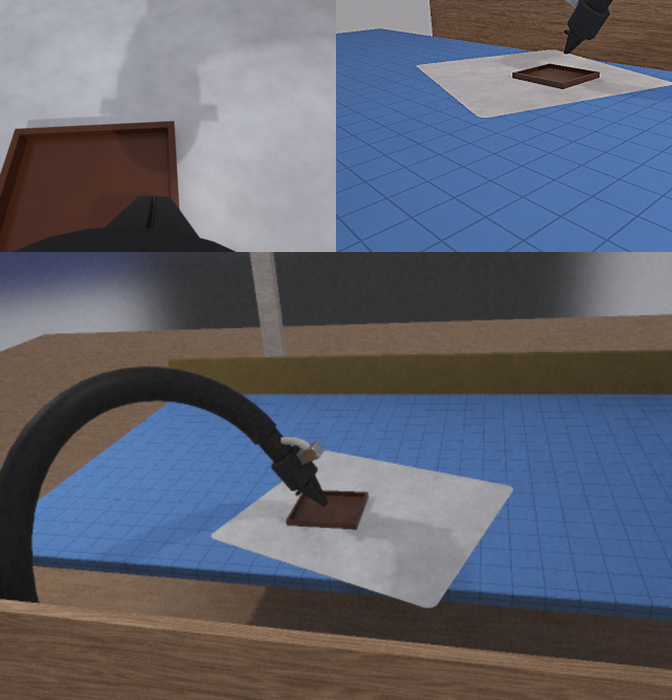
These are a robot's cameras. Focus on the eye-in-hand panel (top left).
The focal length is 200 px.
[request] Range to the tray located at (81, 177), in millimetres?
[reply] 146 millimetres.
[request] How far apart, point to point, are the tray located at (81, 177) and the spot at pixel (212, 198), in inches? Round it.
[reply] 4 inches.
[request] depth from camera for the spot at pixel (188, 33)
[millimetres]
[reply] 212 millimetres.
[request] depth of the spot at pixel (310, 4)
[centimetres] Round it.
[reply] 23 centimetres.
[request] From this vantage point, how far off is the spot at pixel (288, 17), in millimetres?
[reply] 218 millimetres.
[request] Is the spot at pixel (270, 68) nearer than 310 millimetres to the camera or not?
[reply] Yes.
